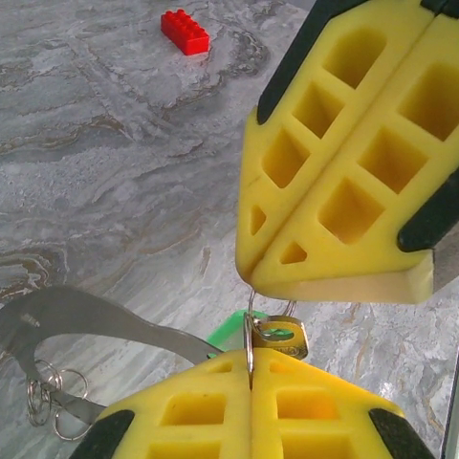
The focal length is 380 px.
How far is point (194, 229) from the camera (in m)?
0.300
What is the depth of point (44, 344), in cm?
23.1
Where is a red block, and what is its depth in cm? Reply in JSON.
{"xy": [178, 26], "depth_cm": 44.4}
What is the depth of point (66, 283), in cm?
25.7
